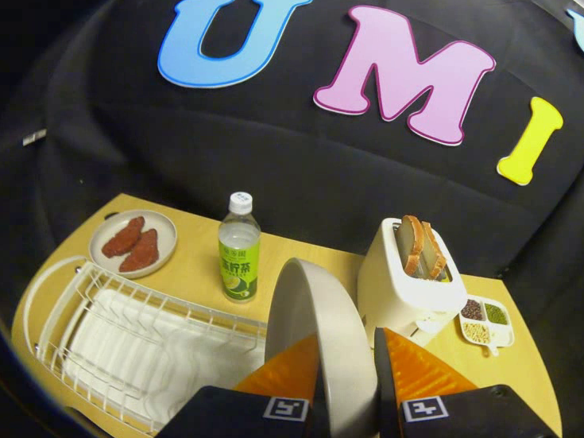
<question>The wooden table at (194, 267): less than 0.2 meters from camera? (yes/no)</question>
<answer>No</answer>
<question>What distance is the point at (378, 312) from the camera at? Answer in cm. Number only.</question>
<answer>31.5</answer>
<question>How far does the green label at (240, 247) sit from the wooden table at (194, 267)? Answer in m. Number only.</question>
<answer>0.174</answer>
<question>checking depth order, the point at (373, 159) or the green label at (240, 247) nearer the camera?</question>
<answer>green label at (240, 247)</answer>
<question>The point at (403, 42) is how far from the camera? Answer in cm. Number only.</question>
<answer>35.9</answer>
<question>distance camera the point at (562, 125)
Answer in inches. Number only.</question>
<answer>14.5</answer>
